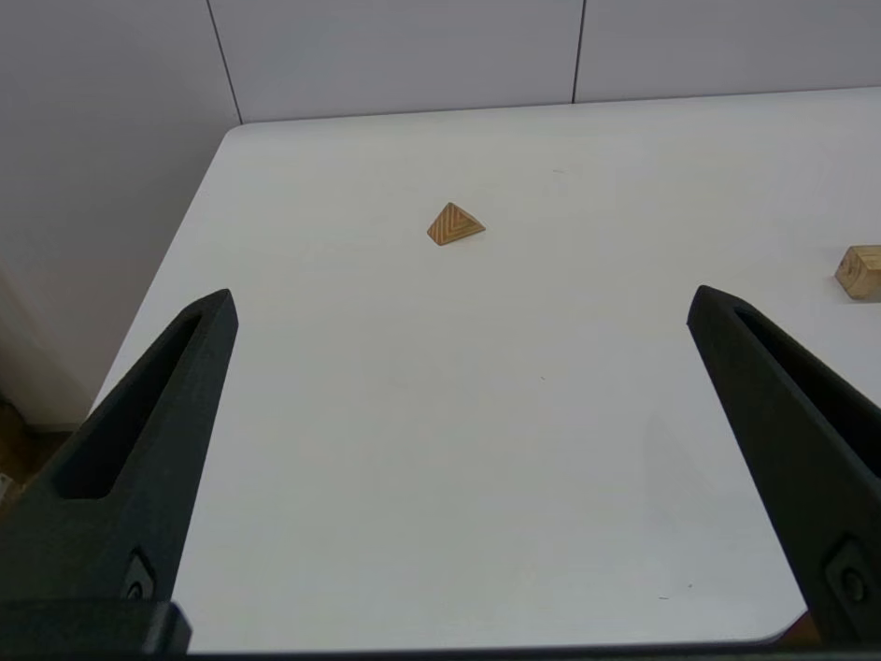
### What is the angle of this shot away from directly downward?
45°

